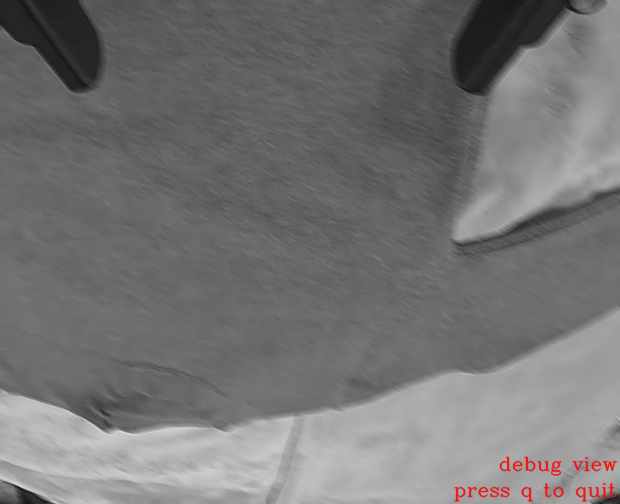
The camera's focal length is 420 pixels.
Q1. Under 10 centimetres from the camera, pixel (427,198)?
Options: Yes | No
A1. No

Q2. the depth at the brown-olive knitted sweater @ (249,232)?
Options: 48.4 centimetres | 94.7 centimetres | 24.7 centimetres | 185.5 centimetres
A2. 24.7 centimetres

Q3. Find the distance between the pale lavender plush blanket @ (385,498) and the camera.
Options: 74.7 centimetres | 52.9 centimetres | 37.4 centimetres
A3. 52.9 centimetres

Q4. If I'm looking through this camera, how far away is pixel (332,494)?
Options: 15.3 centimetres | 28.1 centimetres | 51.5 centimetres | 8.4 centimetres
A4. 51.5 centimetres

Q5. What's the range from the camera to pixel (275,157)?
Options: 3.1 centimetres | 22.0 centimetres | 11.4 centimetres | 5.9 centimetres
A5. 22.0 centimetres

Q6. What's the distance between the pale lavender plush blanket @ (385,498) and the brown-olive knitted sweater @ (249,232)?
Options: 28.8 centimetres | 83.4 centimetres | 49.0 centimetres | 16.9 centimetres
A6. 49.0 centimetres

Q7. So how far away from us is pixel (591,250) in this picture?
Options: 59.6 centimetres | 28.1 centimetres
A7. 28.1 centimetres

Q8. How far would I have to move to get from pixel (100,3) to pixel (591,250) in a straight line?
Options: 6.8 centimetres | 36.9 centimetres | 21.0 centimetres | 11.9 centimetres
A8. 36.9 centimetres

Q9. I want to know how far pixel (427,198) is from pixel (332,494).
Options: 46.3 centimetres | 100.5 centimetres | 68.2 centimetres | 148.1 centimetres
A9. 46.3 centimetres

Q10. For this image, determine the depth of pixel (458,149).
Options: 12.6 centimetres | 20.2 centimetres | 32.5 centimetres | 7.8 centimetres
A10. 20.2 centimetres

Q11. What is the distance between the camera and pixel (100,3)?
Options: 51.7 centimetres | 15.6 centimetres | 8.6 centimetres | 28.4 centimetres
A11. 15.6 centimetres

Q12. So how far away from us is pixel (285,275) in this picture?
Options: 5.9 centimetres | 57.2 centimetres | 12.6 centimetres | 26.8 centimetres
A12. 26.8 centimetres

